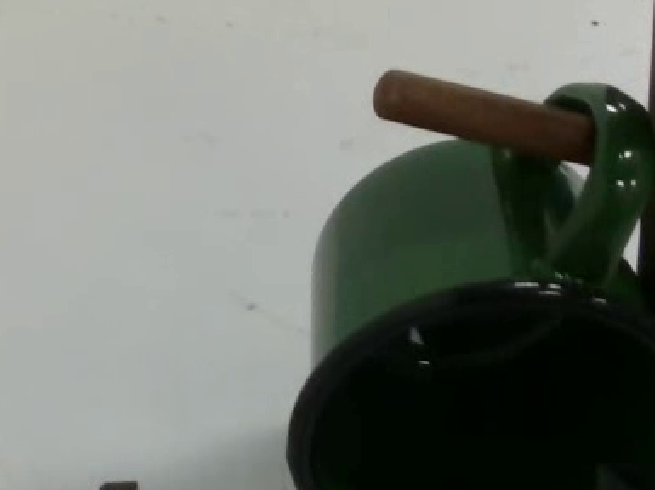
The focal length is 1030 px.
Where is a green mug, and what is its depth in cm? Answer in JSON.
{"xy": [490, 351], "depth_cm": 31.1}
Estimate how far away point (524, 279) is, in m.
0.206
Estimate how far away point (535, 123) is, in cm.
21.5
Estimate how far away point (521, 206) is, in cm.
23.1
